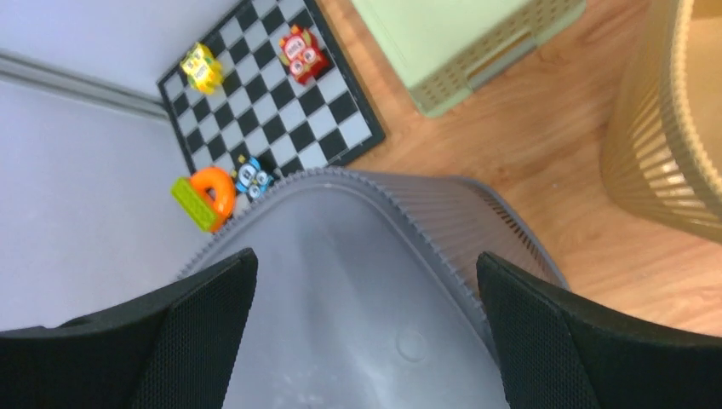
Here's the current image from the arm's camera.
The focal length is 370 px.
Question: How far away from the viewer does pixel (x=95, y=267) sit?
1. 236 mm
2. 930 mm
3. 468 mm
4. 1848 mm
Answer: 3

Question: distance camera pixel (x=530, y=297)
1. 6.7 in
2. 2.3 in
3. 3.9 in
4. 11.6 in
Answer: 3

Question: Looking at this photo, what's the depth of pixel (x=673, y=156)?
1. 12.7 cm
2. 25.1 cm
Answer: 1

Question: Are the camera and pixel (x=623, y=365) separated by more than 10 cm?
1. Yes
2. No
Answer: 2

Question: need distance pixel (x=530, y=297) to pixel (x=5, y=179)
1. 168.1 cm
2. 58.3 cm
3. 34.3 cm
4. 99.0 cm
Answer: 2

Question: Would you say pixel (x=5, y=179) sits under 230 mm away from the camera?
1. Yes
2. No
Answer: 2

